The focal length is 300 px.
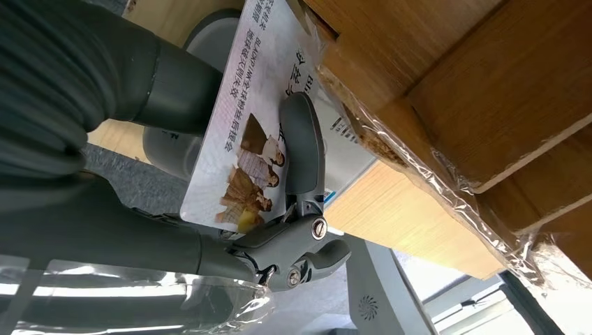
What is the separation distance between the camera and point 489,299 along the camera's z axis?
9.436ft

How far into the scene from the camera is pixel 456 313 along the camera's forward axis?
9.836 feet

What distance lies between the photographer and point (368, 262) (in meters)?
1.29
